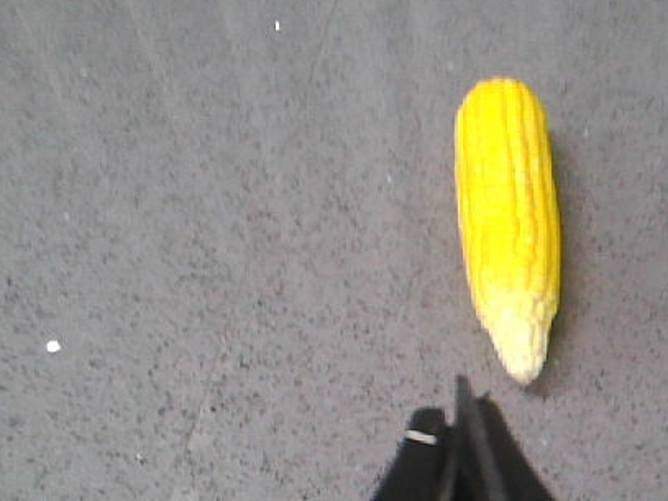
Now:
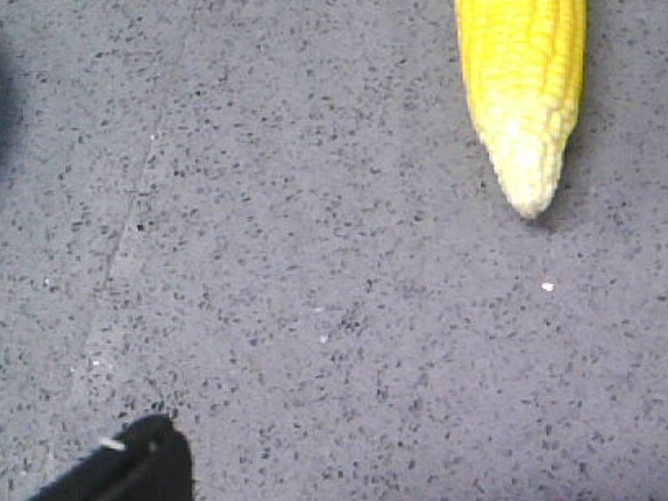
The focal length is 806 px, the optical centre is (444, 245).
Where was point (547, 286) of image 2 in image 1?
[544, 441]
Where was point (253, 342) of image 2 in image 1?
[304, 497]
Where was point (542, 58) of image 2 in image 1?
[526, 262]
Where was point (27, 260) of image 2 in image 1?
[122, 440]
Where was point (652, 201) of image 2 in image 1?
[625, 370]
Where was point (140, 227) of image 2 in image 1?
[213, 409]
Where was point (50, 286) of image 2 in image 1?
[140, 459]
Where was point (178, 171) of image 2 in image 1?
[243, 364]
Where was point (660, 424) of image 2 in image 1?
out of view
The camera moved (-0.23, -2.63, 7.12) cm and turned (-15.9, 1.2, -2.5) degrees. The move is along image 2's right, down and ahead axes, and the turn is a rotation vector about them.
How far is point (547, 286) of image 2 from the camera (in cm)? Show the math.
Same point in image 1: (544, 441)
Lens distortion: small
Without the rotation = (544, 441) rotated by (15.9, -1.2, 2.5) degrees = (521, 217)
Parallax in y = 217 - 286 = -69 px
Pixels from centre = 217 - 245 = -28 px
Depth = (focal length * move down - pixels from centre * move ahead) / parallax = (806 * (-2.63) - (-28) * 7.12) / (-69) = (-2119.78 - (-199.36)) / (-69) = -1920.42 / (-69) = 27.8 cm
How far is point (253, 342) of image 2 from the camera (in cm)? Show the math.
Same point in image 1: (304, 497)
Lens distortion: small
Without the rotation = (304, 497) rotated by (15.9, -1.2, 2.5) degrees = (287, 260)
Parallax in y = 260 - 342 = -82 px
Pixels from centre = 260 - 245 = 15 px
Depth = (focal length * move down - pixels from centre * move ahead) / parallax = (806 * (-2.63) - 15 * 7.12) / (-82) = (-2119.78 - 106.8) / (-82) = -2226.58 / (-82) = 27.2 cm
